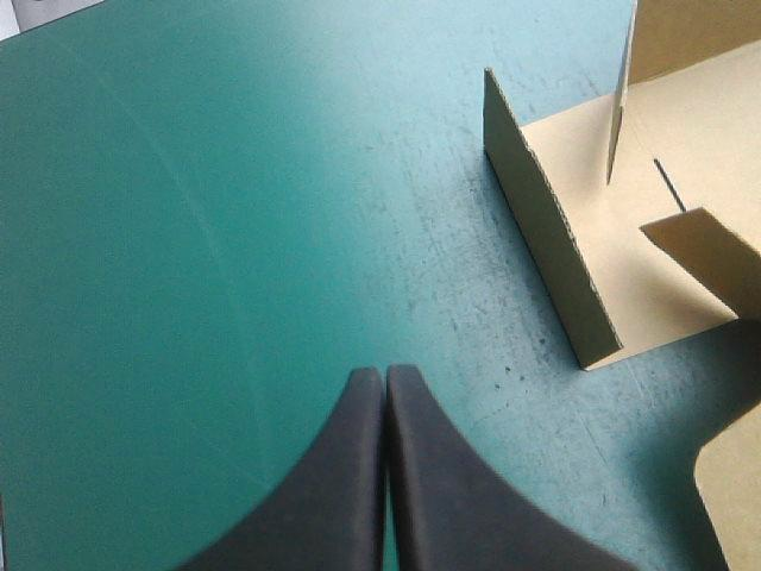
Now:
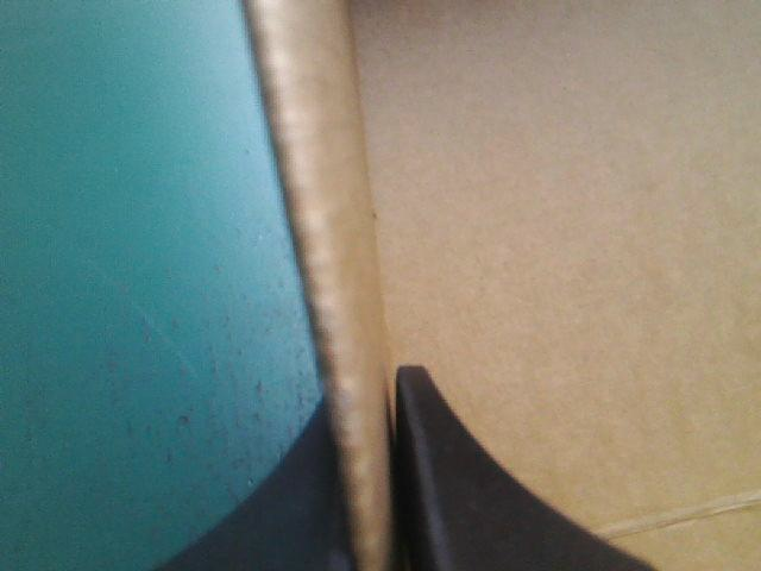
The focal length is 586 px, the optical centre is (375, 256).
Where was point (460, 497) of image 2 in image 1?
on the gripper
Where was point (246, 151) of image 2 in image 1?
[543, 23]
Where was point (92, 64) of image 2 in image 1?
out of view
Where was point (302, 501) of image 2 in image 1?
on the gripper
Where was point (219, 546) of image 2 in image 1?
on the gripper
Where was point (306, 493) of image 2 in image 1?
on the gripper
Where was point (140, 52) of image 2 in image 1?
out of view
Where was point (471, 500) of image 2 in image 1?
on the gripper
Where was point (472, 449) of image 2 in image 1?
on the gripper
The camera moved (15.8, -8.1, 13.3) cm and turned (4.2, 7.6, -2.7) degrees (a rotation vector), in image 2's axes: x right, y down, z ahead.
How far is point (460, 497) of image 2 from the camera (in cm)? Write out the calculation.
In image 1: it moves with the camera, so can't triangulate
Depth by eye ≈ 7.2 cm
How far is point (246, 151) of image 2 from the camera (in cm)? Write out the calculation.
In image 1: (543, 23)
Lens distortion: small
With the camera's turn undone = (543, 23) rotated by (-4.2, -7.6, 2.7) degrees = (468, 83)
Disparity in x = 468 - 246 = 222 px
Pixels from centre = 468 - 375 = 93 px
Depth = (focal length * move right - pixels from centre * move ahead) / disparity = (586 * 15.8 - 93 * 13.3) / 222 = (9258.8 - 1236.9) / 222 = 8021.9 / 222 = 36.1 cm
